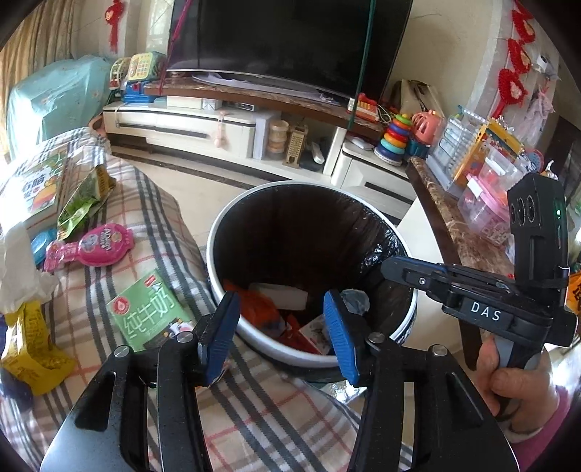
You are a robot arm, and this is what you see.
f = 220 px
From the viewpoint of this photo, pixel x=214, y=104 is 95.1cm away.
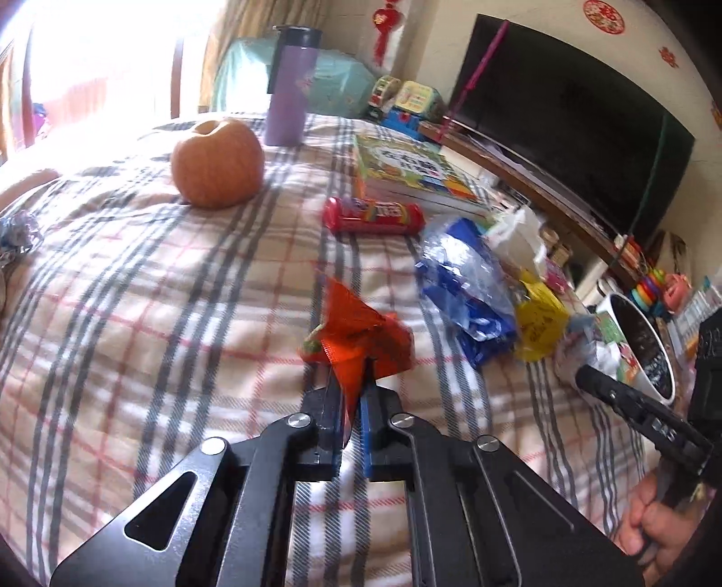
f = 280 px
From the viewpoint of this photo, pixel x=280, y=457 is 6.1cm away.
